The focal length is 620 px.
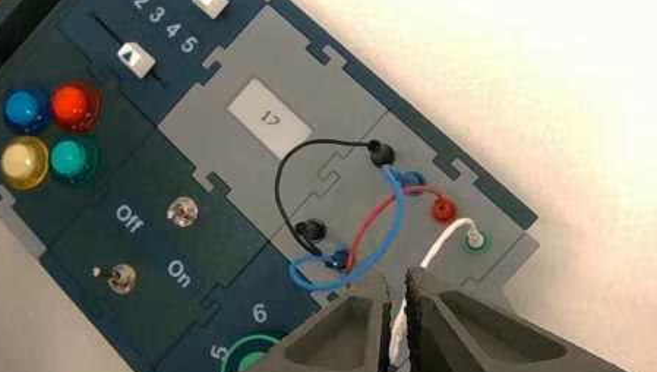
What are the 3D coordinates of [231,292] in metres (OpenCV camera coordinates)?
(-0.054, 0.060, 0.352)

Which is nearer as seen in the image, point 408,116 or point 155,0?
point 408,116

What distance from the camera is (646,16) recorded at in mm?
364

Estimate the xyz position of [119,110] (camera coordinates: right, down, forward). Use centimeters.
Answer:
(-12.6, -4.6, 38.2)

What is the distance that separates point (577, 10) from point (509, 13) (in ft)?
0.133

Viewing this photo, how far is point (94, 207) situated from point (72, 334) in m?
0.133

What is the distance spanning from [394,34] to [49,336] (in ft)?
1.081

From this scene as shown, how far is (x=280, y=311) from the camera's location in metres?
0.344

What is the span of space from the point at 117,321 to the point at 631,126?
1.055 feet

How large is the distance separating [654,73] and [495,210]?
0.137 metres

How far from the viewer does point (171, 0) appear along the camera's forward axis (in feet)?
1.255

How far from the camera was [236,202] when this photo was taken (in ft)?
1.176

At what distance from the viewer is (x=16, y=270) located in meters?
0.478

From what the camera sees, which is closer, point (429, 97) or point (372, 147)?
point (372, 147)

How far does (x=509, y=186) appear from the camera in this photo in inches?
14.74

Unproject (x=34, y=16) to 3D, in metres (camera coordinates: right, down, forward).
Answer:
(-0.195, -0.113, 0.422)

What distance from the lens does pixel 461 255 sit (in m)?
0.326

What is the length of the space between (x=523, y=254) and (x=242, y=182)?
0.524 feet

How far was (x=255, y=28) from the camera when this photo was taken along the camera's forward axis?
0.367 m

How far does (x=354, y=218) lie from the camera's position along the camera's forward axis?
0.341m
